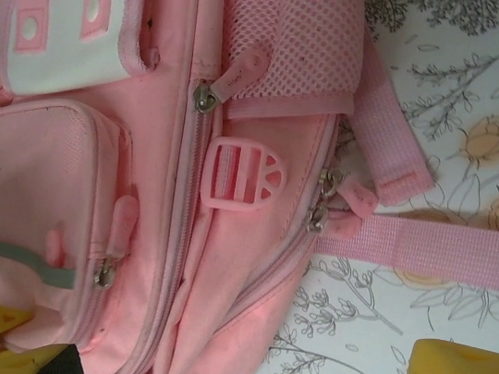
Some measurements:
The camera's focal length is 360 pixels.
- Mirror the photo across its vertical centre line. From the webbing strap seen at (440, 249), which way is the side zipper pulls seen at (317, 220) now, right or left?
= right
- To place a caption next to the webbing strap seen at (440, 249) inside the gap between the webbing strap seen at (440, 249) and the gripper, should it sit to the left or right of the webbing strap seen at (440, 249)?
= left
